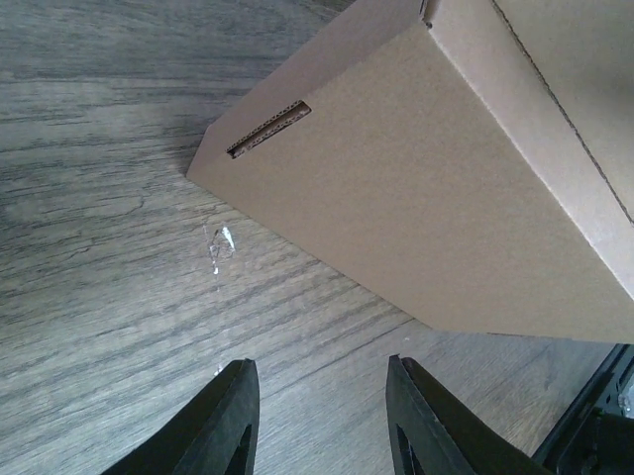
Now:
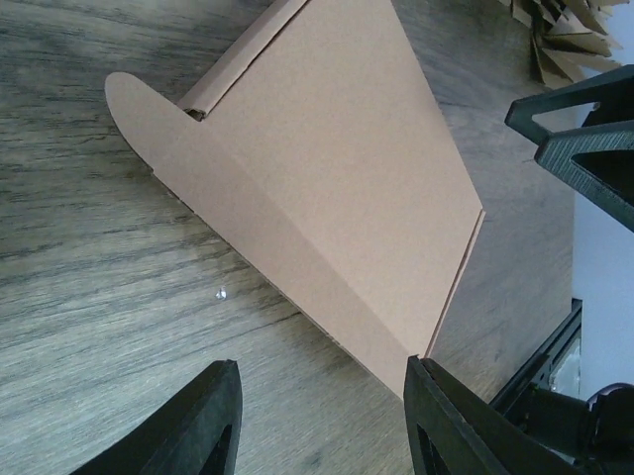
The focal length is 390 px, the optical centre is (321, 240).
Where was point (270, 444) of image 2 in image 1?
out of view
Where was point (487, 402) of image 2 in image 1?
[544, 436]
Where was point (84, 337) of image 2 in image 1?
[87, 437]
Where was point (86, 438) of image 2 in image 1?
out of view
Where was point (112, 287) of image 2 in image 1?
[109, 384]
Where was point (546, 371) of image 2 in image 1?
[612, 392]
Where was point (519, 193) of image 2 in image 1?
hidden
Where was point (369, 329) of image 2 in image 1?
moved
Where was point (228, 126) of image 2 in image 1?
moved
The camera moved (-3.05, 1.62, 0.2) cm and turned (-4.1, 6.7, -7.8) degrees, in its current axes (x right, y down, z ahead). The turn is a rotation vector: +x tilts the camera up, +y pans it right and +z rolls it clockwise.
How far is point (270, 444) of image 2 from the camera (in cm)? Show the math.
In image 1: out of view, so can't triangulate
Estimated depth ≈ 20.1 cm
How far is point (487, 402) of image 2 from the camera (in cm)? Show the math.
In image 1: (544, 436)
Lens distortion: small
With the camera's turn undone = (544, 436) rotated by (4.1, -6.7, 7.8) degrees = (457, 416)
Parallax in x = 457 − 487 = -30 px
Pixels from centre = 457 − 321 = 136 px
Depth = (focal length × move right − pixels from centre × move ahead) ÷ parallax = (390 × (-3.05) − 136 × 0.2) ÷ (-30) = (-1189.5 − 27.2) ÷ (-30) = -1216.7 ÷ (-30) = 40.6 cm
